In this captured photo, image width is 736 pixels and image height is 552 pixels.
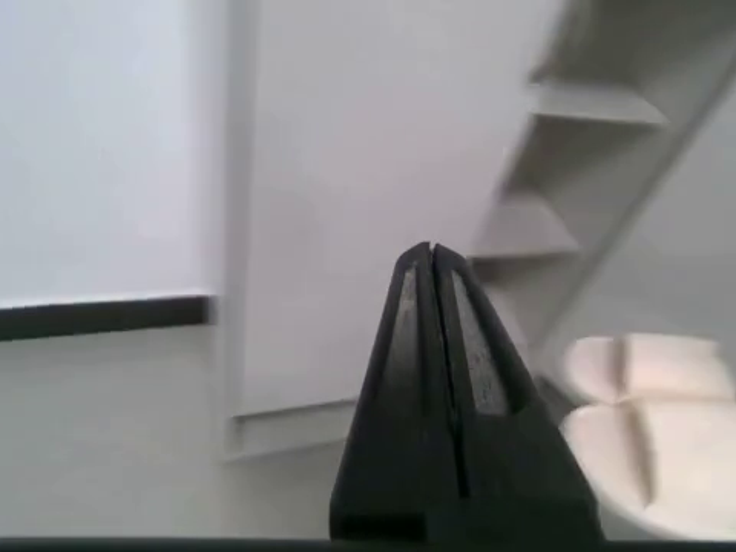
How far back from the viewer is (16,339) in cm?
82.1

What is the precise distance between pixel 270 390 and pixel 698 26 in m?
0.676

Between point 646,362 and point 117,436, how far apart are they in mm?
778

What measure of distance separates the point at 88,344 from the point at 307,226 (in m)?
0.631

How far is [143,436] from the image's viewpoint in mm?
817

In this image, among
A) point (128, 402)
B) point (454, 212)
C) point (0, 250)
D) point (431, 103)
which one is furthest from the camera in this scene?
point (128, 402)

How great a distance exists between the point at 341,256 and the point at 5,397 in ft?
2.194

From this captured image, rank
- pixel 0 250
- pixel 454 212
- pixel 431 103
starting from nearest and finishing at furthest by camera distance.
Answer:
pixel 431 103
pixel 454 212
pixel 0 250

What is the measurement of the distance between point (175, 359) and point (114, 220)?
294mm

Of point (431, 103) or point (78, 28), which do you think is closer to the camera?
point (431, 103)

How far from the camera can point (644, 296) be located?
67.6 cm

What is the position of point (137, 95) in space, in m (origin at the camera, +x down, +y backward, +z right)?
(-0.226, -0.634, -0.289)

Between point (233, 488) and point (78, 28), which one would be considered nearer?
point (78, 28)

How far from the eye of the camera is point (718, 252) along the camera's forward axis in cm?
58.1

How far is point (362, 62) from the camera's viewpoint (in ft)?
1.271

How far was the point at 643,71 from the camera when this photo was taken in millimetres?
635

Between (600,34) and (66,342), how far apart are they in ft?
3.278

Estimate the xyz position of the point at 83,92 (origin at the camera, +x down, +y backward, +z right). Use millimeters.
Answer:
(-223, -617, -346)

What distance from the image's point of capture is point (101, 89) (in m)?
0.621

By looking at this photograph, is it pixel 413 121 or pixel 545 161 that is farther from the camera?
pixel 545 161

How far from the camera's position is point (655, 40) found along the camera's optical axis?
0.615 metres

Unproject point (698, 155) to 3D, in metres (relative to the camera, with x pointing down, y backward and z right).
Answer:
(-0.146, -0.580, 0.398)

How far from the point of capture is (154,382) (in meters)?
0.876
